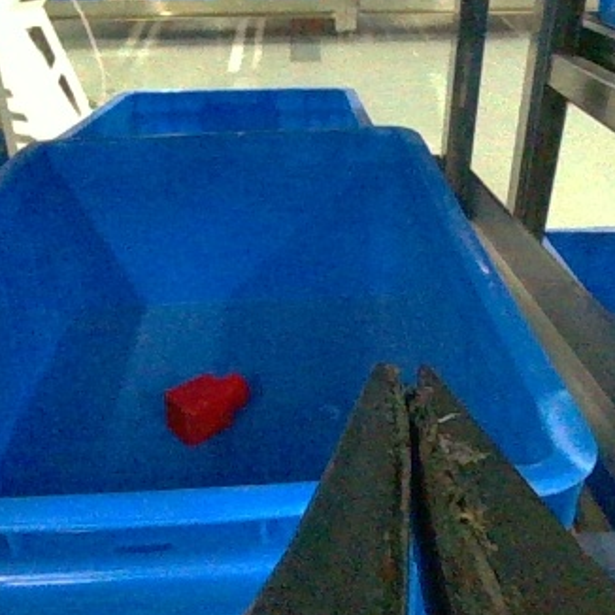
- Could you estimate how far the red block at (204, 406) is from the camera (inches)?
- Depth: 21 inches.
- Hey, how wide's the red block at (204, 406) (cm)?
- I'd put it at 4 centimetres.
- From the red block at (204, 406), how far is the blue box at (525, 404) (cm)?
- Straight line: 27 centimetres.
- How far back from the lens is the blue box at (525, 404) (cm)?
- I'd estimate 32 centimetres.
